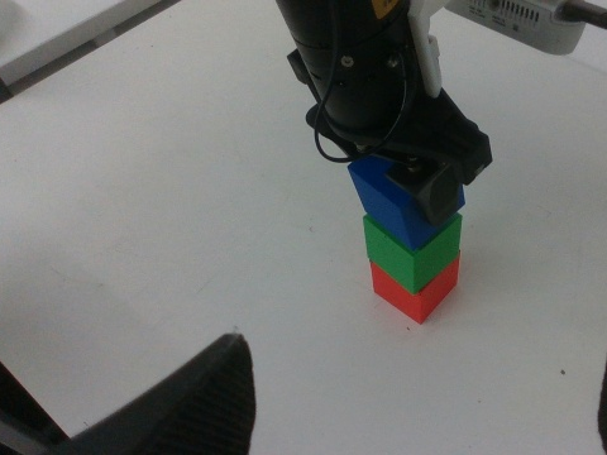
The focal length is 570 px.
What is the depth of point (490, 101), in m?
0.625
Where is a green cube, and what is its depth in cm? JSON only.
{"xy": [411, 266], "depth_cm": 38.6}
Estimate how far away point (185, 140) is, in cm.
58.2
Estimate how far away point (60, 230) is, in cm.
51.9
